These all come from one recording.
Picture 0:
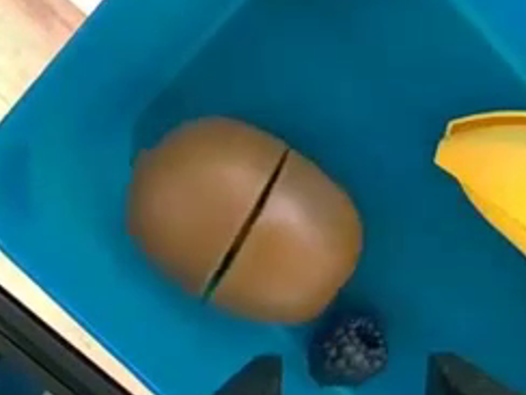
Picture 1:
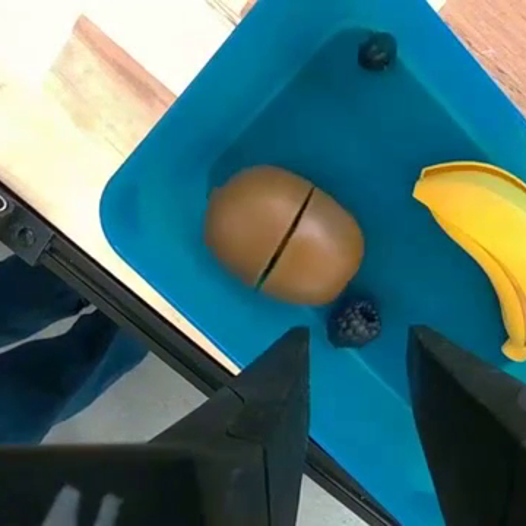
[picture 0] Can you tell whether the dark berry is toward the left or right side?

right

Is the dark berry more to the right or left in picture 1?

right

